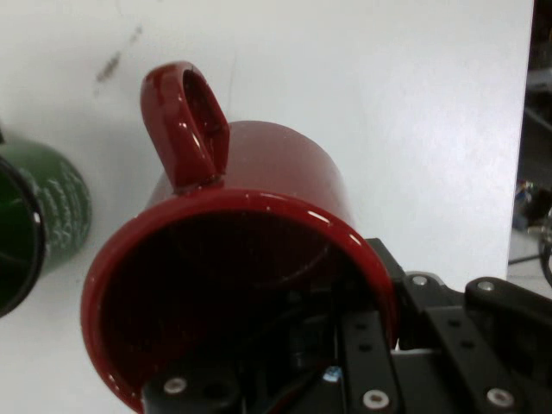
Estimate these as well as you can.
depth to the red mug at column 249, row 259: 23.6 cm
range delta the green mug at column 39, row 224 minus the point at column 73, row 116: -6.9 cm
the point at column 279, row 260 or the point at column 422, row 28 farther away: the point at column 422, row 28
